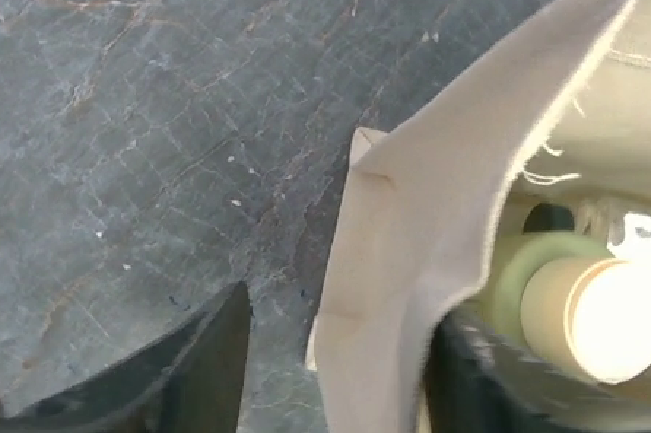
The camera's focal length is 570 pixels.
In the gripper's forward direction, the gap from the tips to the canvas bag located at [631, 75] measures 4.2 cm.
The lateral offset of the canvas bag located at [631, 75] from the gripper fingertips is 7.9 cm to the right.
